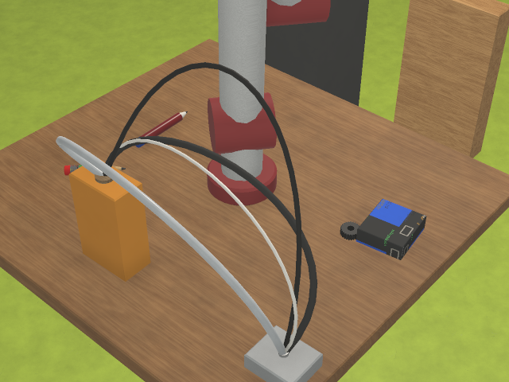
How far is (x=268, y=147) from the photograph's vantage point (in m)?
1.267

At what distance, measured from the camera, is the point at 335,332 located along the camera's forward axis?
1104 mm

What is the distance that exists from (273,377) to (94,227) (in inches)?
13.20

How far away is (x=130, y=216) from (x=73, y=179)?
0.306 ft

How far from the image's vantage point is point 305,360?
1.033 meters

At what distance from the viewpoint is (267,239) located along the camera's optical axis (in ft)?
3.181

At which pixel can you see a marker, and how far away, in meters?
[164, 126], 1.450 meters

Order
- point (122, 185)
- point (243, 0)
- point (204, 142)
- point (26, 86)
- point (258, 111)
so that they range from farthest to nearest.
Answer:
point (26, 86)
point (204, 142)
point (258, 111)
point (243, 0)
point (122, 185)

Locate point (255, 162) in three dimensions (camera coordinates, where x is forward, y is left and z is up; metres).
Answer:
(1.286, -0.002, 0.044)

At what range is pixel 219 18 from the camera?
3.684ft

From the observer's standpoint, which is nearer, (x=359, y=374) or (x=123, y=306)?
(x=123, y=306)

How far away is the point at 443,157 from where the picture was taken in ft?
4.606

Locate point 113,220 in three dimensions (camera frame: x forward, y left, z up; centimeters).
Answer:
(110.4, 19.0, -3.9)

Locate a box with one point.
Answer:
(390, 229)

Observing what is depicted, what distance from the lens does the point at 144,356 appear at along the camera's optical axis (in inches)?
42.14

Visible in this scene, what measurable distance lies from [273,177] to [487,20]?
1.569 metres

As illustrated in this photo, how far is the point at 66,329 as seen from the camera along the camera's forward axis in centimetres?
233.6

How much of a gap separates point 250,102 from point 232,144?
75 millimetres
